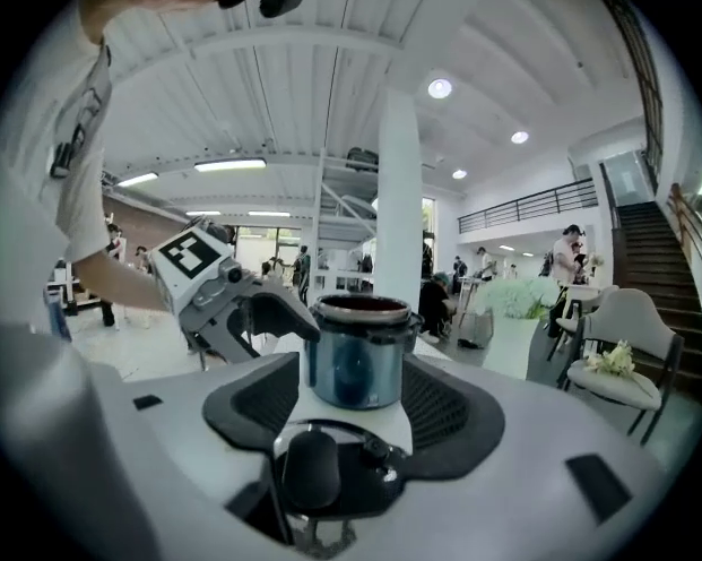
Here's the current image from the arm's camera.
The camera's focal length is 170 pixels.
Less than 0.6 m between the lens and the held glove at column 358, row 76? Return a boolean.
I don't see any held glove in this image.
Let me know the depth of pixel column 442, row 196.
About 5.88 m
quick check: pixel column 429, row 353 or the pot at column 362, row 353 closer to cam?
The pot at column 362, row 353
